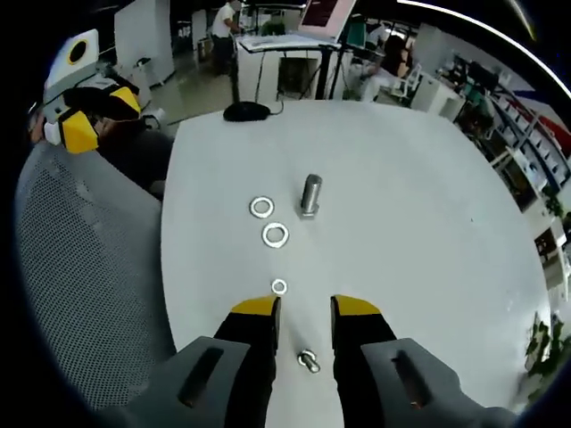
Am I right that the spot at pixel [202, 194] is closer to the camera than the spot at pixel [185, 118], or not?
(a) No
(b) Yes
(b) Yes
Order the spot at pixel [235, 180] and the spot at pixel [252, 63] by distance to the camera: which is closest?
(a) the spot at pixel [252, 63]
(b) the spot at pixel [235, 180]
(b) the spot at pixel [235, 180]
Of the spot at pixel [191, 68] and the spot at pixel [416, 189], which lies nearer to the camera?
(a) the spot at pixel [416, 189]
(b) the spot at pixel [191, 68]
(a) the spot at pixel [416, 189]
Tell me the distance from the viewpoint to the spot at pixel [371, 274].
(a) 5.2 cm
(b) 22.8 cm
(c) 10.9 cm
(b) 22.8 cm
